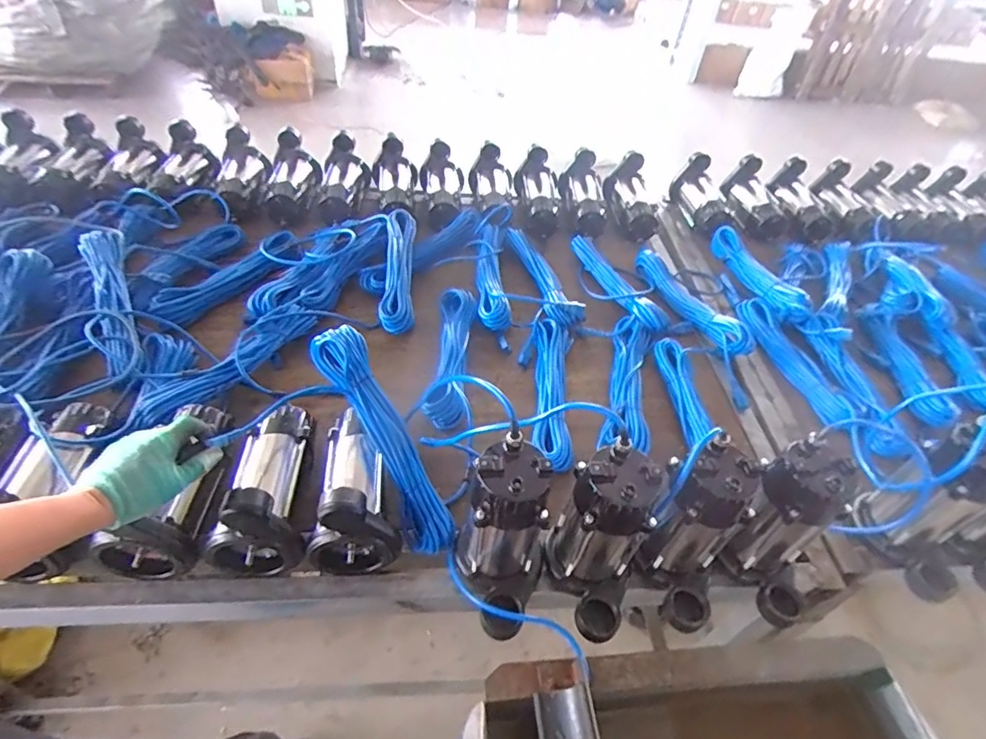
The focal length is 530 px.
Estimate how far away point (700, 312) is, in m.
1.163
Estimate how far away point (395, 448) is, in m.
0.744
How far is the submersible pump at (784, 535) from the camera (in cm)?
69.9
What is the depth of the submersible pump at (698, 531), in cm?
68.1
